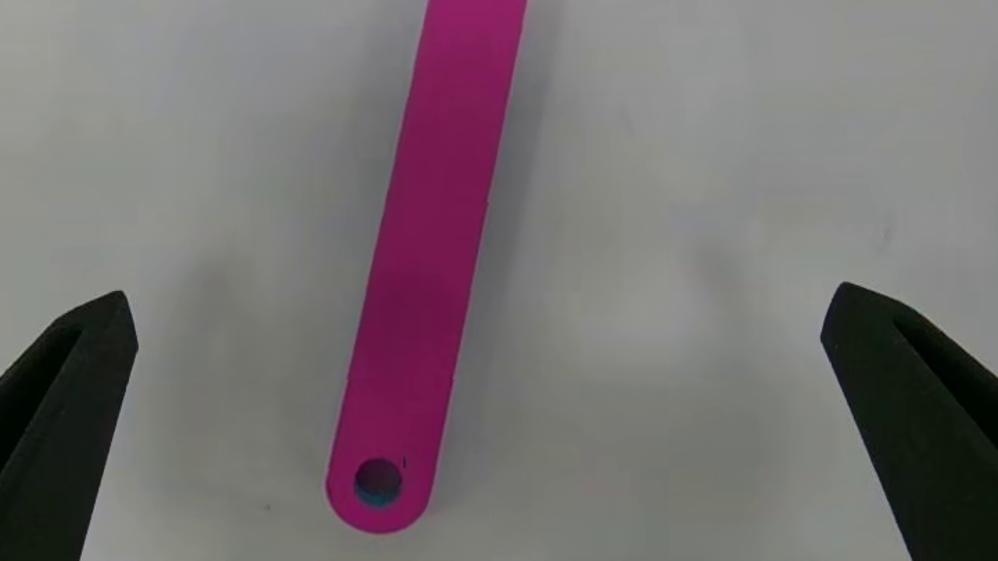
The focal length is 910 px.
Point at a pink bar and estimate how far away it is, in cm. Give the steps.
Position in the image: (449, 140)
Edge pixels: (385, 206), (481, 225)
Apparent size = sqrt((481 - 385)**2 + (225 - 206)**2) = 98 px
Real size ~ 1.9 cm
Depth = focal length * real size / apparent size = 910 * 1.9 / 98 = 17.6 cm
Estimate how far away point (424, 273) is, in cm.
17.5
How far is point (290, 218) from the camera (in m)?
0.19
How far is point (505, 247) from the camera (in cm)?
19.1
